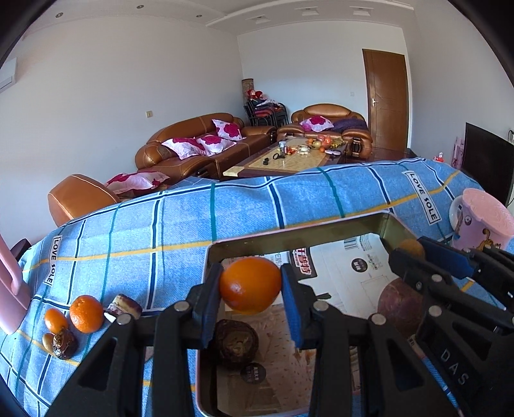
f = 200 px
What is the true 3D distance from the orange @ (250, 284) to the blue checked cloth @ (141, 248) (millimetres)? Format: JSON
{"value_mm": 184}
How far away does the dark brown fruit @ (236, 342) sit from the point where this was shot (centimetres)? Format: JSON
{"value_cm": 11.6}
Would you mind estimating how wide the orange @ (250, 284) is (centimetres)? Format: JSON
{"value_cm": 3.4}
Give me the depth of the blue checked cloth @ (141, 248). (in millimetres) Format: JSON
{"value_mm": 220}
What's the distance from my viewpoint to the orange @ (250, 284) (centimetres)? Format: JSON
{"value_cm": 9.9}
